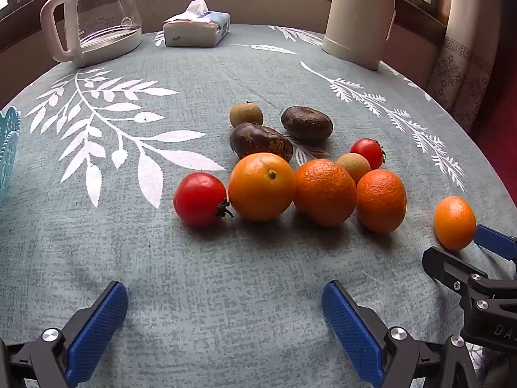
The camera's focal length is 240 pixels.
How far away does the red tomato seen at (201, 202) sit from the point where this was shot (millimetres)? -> approximately 122 millimetres
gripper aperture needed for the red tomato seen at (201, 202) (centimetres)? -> approximately 2.9 centimetres
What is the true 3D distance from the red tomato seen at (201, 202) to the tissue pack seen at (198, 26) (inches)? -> approximately 13.9 inches
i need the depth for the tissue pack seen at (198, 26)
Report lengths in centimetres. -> approximately 30.3 centimetres
